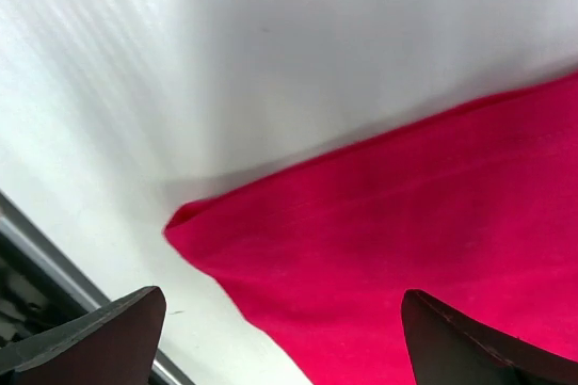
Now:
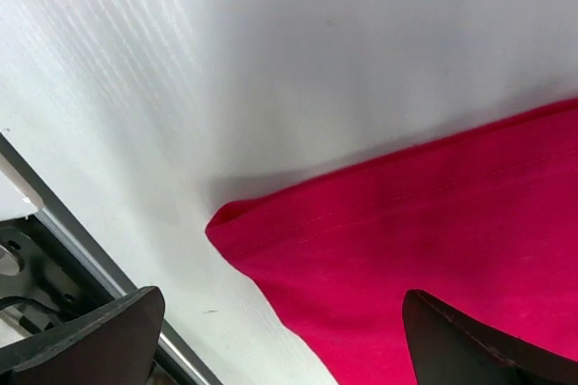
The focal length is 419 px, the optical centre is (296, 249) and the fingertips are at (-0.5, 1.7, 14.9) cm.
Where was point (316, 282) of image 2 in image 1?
[276, 277]
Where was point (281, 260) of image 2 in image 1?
[241, 257]
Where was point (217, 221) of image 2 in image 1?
[173, 222]
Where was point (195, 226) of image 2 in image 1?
[153, 228]
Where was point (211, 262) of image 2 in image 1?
[172, 263]
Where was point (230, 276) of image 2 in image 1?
[192, 276]
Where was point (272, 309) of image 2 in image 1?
[235, 307]
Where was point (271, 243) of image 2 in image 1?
[227, 241]
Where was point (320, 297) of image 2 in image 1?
[279, 291]
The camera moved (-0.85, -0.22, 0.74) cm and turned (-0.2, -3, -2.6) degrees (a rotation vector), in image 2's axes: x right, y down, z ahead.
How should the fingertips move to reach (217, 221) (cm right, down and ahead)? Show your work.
In image 1: (173, 222)
Lens distortion: small
With the camera's turn undone = (173, 222) rotated by (0.2, 3, 2.6) degrees = (198, 216)
Parallax in x = 198 - 217 = -19 px
Pixels from centre = 198 - 296 = -98 px
Depth = (focal length · move right - pixels from centre · move ahead) / parallax = (419 · (-0.85) - (-98) · 0.74) / (-19) = (-356.15 - (-72.52)) / (-19) = -283.63 / (-19) = 14.9 cm
Right of the camera = (x - centre x) · depth / focal length = (217 - 296) · 14.9 / 419 = -2.8 cm
Down from the camera = (y - centre y) · depth / focal length = (221 - 249) · 14.9 / 419 = -1.0 cm
From the fingertips = (right, down, depth) - fingertips = (-2.8, -1.0, 14.9) - (-0.5, 1.7, 14.9) = (-2.3, -2.7, 0.0) cm
Is that point where the fingertips would close? no
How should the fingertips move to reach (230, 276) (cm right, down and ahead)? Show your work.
In image 1: (192, 276)
Lens distortion: small
With the camera's turn undone = (192, 276) rotated by (0.2, 3, 2.6) degrees = (214, 270)
Parallax in x = 214 - 230 = -16 px
Pixels from centre = 214 - 296 = -82 px
Depth = (focal length · move right - pixels from centre · move ahead) / parallax = (419 · (-0.85) - (-82) · 0.74) / (-16) = (-356.15 - (-60.68)) / (-16) = -295.47 / (-16) = 18.5 cm
Right of the camera = (x - centre x) · depth / focal length = (230 - 296) · 18.5 / 419 = -2.9 cm
Down from the camera = (y - centre y) · depth / focal length = (276 - 249) · 18.5 / 419 = 1.2 cm
From the fingertips = (right, down, depth) - fingertips = (-2.9, 1.2, 18.5) - (-0.5, 1.7, 14.9) = (-2.4, -0.5, 3.6) cm
Is that point where the fingertips would close? no
